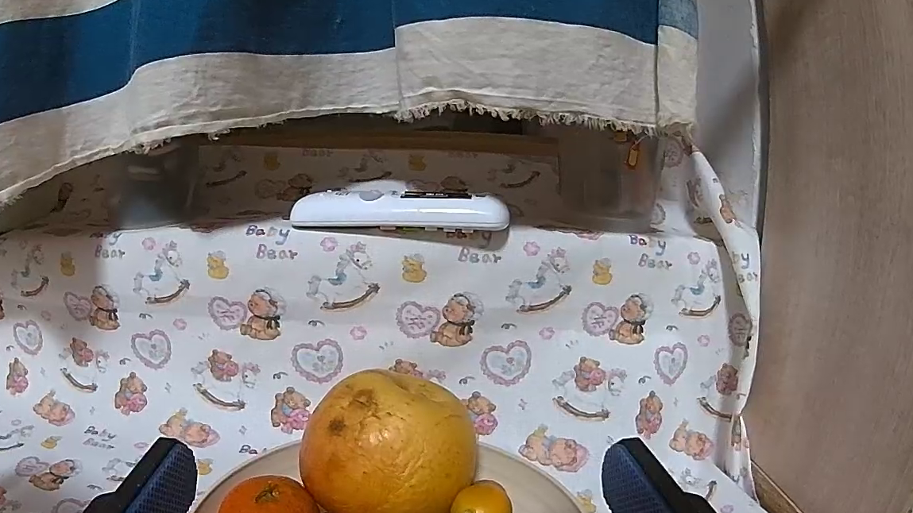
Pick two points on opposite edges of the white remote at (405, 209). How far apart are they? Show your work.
Actual span ~ 13.9 cm
Endpoints: (292, 207), (508, 211)
Apparent span = sqrt((508 - 292)**2 + (211 - 207)**2) = 216 px
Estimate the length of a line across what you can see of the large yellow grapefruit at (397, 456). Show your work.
Actual span ~ 8.1 cm
Endpoints: (311, 415), (464, 488)
Apparent span = sqrt((464 - 311)**2 + (488 - 415)**2) = 170 px
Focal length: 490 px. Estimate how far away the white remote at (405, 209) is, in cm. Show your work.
Distance = focal length * actual span / apparent span = 490 * 13.9 / 216 = 31.5 cm
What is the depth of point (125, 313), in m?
0.330
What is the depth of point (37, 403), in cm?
32.6
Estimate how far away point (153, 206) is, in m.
0.327
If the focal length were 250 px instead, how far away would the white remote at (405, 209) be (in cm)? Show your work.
Distance = focal length * actual span / apparent span = 250 * 13.9 / 216 = 16.1 cm
